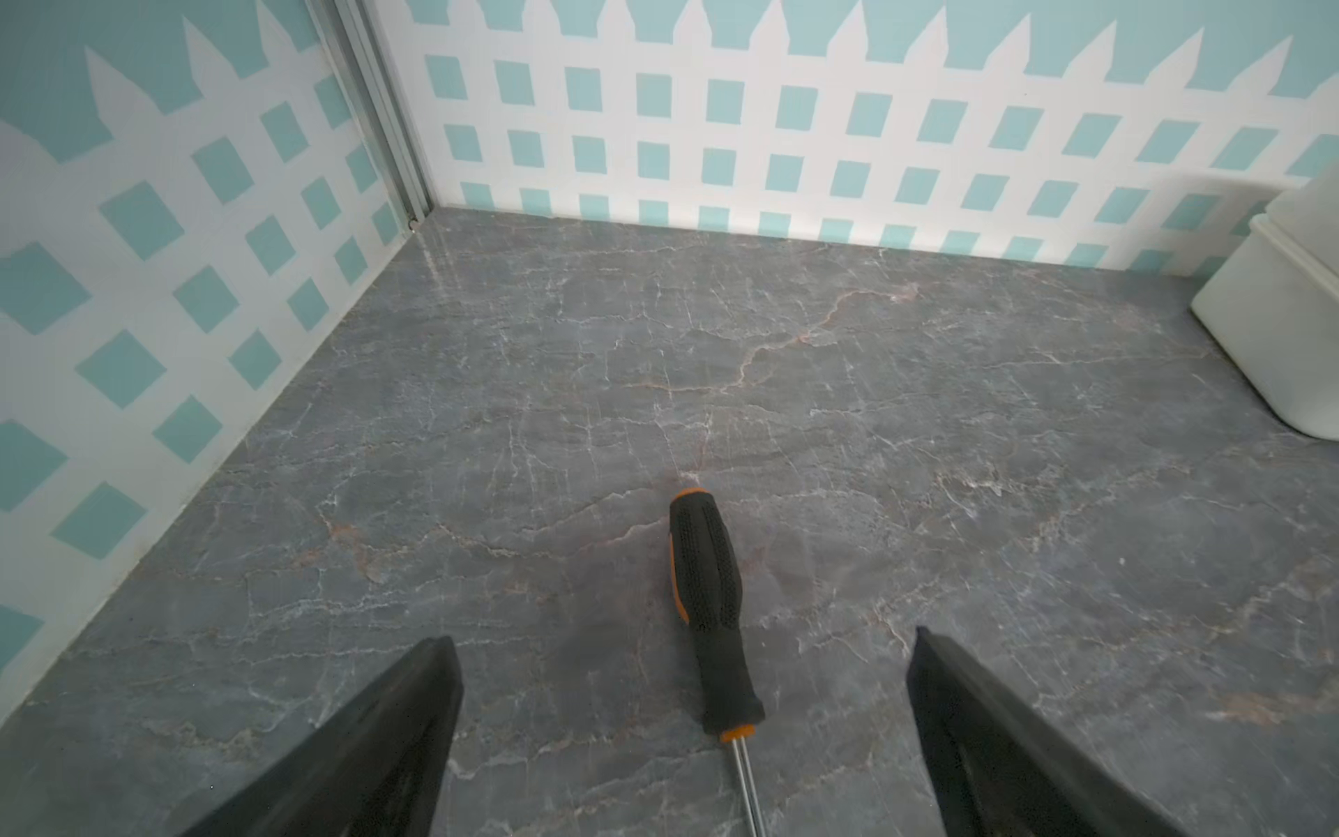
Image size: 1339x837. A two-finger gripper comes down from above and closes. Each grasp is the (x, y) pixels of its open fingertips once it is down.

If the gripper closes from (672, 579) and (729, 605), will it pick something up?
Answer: No

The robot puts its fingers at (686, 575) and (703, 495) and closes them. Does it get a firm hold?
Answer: No

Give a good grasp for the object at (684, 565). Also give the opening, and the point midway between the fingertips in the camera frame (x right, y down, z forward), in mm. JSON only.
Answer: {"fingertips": [[649, 617], [762, 608]], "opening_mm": 52, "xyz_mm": [14, 87, 214]}

